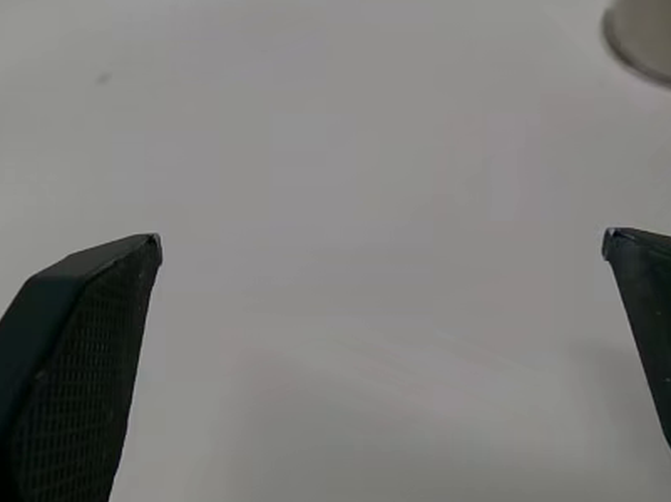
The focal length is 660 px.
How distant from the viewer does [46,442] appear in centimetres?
6.4

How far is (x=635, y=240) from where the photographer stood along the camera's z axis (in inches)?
3.91

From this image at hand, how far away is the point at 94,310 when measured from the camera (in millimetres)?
77

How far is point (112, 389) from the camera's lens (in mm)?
81

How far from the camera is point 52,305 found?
7.2 centimetres

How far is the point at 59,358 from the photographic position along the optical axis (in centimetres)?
6.7

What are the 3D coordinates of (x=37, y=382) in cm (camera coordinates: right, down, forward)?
(-2.8, 1.2, 6.3)

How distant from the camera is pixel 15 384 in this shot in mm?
62

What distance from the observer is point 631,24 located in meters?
0.20

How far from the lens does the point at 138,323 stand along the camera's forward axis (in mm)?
94

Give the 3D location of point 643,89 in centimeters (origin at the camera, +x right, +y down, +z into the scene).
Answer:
(9.6, -5.1, 20.5)

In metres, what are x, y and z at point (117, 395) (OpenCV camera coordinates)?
(-0.027, 0.018, 0.084)
